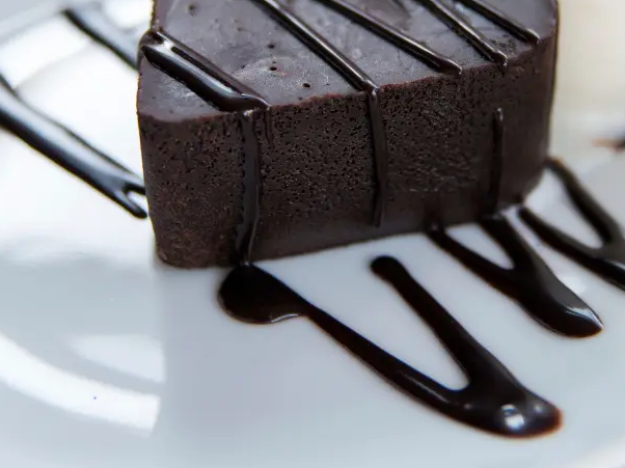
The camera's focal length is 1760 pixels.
1. please estimate depth for the heart-shaped chocolate cake at <328, 80>
Approx. 30.7 centimetres
